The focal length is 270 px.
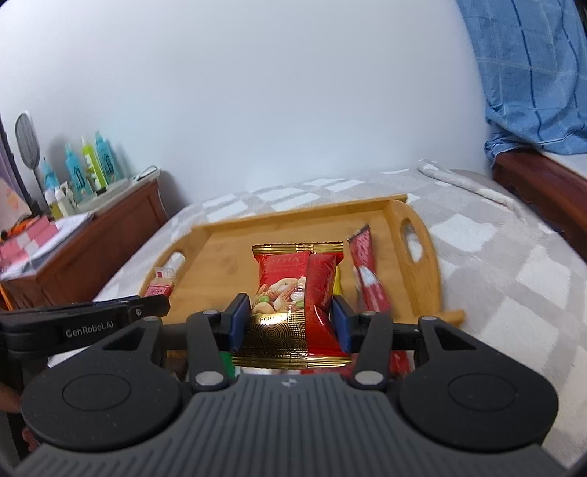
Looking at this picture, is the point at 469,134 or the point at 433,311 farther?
the point at 469,134

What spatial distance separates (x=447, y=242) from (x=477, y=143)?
466 millimetres

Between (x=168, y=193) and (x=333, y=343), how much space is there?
2.818 feet

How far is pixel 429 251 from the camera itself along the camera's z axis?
25.6cm

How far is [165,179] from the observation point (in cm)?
81.1

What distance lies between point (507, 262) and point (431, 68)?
52.0 centimetres

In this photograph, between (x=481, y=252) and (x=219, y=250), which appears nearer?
(x=481, y=252)

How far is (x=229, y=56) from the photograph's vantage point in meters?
0.589

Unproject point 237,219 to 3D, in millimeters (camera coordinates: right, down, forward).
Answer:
(-94, -27, 469)

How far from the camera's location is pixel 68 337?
0.337 ft

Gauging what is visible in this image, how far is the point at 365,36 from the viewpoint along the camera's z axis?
0.511 metres

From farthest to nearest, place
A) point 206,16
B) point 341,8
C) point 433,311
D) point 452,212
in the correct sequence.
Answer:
point 206,16, point 341,8, point 452,212, point 433,311

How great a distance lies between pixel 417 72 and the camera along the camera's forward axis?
530mm

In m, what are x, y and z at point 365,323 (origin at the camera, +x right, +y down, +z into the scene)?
(0.028, 0.033, 0.097)

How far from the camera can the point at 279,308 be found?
127 mm

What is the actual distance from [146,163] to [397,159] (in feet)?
2.514

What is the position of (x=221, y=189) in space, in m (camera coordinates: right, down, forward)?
(-0.209, -0.138, 0.796)

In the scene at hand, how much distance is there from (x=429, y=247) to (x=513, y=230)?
0.181 m

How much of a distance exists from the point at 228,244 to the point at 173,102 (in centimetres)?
52.4

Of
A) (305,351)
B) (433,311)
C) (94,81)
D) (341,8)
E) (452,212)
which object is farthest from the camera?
(94,81)

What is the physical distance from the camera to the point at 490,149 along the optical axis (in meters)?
0.530

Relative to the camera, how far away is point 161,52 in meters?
0.592

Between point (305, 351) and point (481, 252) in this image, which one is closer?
point (305, 351)
